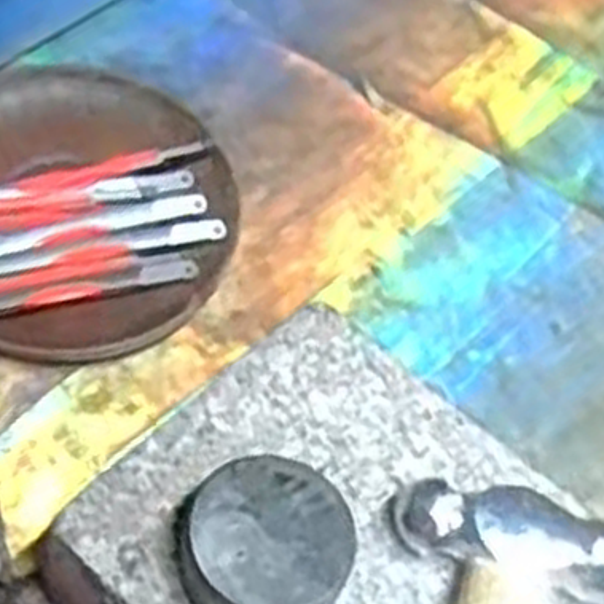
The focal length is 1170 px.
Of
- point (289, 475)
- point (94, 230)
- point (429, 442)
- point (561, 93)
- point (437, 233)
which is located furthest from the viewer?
point (561, 93)

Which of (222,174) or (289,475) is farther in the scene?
(222,174)

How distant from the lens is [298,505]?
266 millimetres

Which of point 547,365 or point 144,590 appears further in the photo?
point 547,365

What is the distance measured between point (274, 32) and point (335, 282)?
0.400 feet

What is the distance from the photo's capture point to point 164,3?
0.455 m

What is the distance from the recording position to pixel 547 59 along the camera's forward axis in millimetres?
469

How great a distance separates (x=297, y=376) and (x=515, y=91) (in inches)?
7.93

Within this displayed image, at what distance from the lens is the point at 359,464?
0.977ft

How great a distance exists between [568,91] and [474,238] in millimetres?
85

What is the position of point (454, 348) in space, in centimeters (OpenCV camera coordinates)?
(4.9, 1.5, 38.9)

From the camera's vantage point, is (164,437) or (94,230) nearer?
(164,437)

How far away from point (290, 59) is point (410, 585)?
238 mm

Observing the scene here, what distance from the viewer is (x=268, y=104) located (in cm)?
44.2

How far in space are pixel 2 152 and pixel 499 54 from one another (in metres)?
0.201

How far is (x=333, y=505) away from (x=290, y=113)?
8.24 inches

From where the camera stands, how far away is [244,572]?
0.841 feet

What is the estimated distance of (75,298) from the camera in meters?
0.366

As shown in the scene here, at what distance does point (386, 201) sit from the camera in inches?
16.51

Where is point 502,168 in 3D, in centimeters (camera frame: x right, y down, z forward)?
(7.2, -4.8, 43.3)

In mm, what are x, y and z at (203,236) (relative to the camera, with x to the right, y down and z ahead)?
(-32, -21, 383)

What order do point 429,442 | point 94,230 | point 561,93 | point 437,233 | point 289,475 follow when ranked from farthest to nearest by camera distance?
1. point 561,93
2. point 437,233
3. point 94,230
4. point 429,442
5. point 289,475

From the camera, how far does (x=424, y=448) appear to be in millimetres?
303
